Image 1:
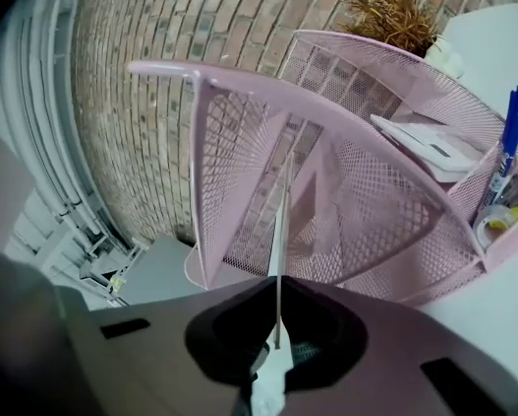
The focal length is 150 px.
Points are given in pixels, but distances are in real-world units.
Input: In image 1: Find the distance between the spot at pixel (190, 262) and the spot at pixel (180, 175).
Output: About 54.7 cm.
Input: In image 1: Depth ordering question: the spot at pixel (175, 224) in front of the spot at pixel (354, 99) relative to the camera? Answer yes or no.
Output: No.
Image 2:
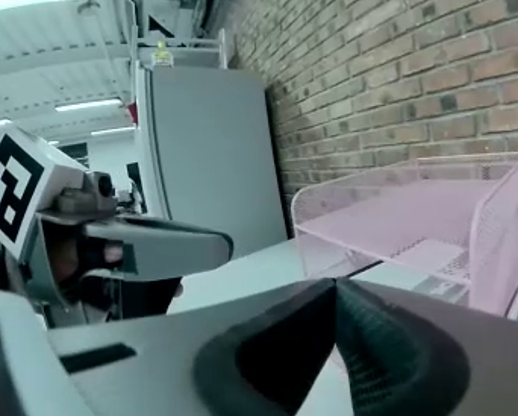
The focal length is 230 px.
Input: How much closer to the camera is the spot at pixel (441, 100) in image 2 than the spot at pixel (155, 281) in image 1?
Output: 35.8 cm.
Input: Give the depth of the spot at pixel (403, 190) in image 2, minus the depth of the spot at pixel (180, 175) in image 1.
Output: -28.4 cm.
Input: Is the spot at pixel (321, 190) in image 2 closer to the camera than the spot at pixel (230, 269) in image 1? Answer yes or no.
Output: Yes.
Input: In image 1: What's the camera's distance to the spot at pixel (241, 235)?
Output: About 79.5 cm.
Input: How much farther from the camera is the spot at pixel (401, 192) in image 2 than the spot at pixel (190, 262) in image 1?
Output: 13.6 cm.
